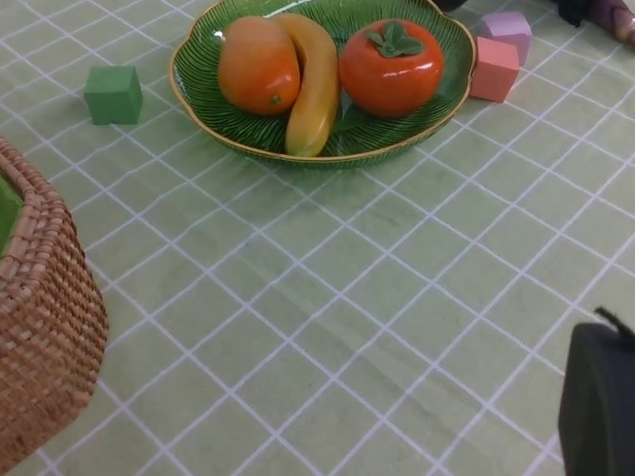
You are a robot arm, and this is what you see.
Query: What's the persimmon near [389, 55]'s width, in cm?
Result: approx. 8.0 centimeters
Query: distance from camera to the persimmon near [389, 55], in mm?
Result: approx. 566 millimeters
